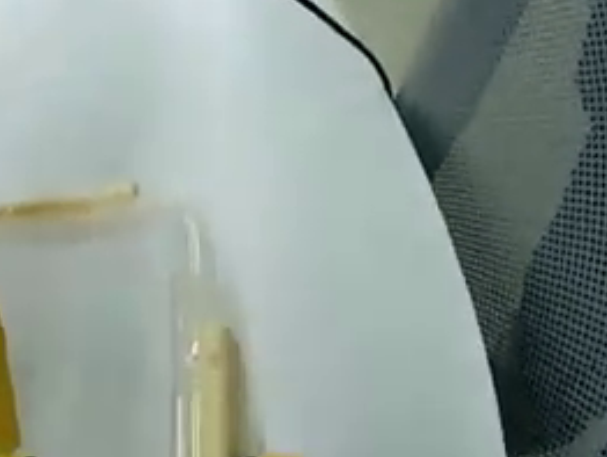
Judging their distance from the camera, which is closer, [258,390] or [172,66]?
[258,390]

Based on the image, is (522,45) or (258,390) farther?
(522,45)

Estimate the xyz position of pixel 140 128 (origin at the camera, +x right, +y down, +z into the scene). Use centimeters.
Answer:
(-9.9, -6.3, 28.7)

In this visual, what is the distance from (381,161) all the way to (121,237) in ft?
0.47

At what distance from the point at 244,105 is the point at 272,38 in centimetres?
7.7

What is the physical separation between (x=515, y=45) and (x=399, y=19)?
1856mm

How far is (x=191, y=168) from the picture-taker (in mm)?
266

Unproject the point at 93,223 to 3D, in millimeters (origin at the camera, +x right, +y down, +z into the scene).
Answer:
(-111, -3, 245)

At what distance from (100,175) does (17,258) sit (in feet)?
0.23

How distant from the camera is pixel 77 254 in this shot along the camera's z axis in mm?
233

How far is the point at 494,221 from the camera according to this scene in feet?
0.84

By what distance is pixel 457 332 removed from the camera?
208 mm

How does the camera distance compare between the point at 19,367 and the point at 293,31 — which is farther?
the point at 293,31

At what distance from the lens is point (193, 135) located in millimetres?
281

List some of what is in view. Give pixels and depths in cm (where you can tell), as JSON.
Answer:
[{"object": "white tabletop", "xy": [174, 54], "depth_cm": 33.4}, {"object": "clear plastic container", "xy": [91, 448]}, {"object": "yellow latch", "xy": [214, 434], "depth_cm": 17.6}]

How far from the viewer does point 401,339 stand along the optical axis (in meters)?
0.21

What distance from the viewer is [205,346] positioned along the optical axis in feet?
0.66

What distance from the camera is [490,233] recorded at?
26.0 cm
